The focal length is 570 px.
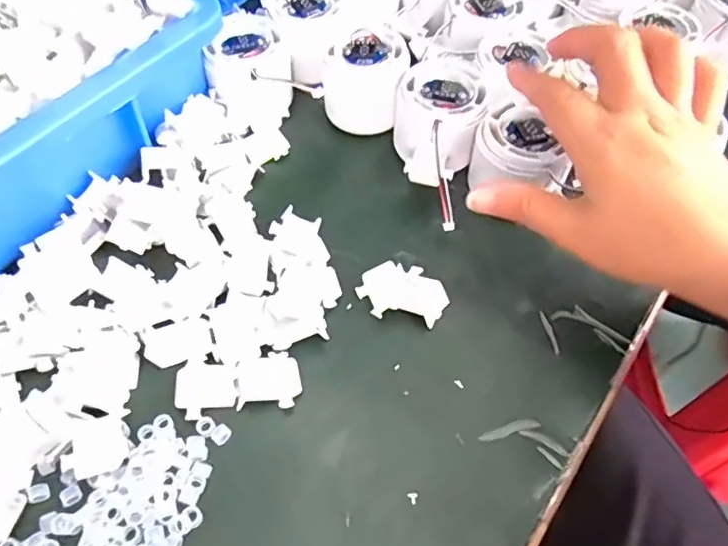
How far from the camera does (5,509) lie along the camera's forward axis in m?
0.259

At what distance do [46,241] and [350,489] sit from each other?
216 mm

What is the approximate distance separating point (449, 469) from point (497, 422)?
0.115 feet

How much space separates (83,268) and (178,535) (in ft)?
0.515

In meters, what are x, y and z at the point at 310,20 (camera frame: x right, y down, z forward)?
(-0.037, -0.174, 0.396)

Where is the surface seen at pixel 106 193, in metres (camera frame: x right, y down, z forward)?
(-0.151, -0.047, 0.337)

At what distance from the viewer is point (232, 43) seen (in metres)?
0.380

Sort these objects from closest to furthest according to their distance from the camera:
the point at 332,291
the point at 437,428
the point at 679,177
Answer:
the point at 679,177 < the point at 437,428 < the point at 332,291

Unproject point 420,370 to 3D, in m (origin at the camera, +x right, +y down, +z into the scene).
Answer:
(0.030, 0.052, 0.305)

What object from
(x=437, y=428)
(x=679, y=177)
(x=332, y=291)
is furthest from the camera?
(x=332, y=291)

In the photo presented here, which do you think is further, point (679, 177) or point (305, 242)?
point (305, 242)

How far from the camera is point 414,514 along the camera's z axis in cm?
26.4

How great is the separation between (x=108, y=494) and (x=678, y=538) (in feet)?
1.225

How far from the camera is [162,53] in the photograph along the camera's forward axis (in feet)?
1.078

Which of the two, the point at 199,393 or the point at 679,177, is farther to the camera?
the point at 199,393

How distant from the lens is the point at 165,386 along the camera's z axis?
29.8 centimetres

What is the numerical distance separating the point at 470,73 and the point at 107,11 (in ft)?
0.727

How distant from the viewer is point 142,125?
337mm

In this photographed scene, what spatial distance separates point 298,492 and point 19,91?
259mm

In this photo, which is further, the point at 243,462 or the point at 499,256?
the point at 499,256

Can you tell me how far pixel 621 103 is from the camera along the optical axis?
0.273m

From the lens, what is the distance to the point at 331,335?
314mm

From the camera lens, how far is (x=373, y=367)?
0.997 ft
